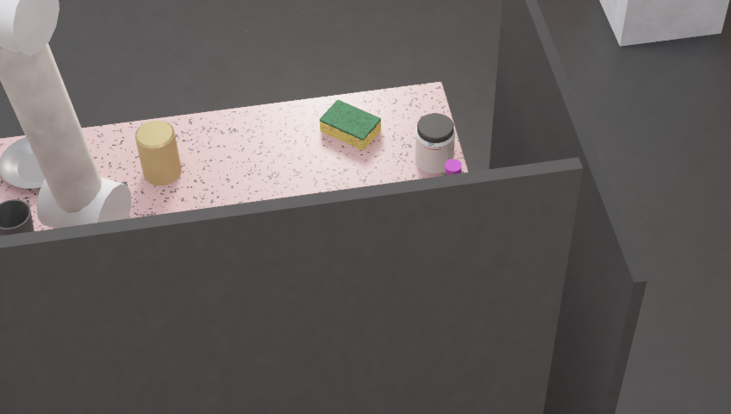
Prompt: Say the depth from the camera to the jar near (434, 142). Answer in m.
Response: 2.35 m or so.

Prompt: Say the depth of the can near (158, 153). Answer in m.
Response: 2.34 m or so.

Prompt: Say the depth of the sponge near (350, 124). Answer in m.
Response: 2.46 m or so.

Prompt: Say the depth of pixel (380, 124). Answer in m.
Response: 2.48 m or so.

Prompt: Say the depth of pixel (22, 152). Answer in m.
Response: 2.47 m or so.

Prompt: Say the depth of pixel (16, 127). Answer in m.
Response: 3.53 m or so.

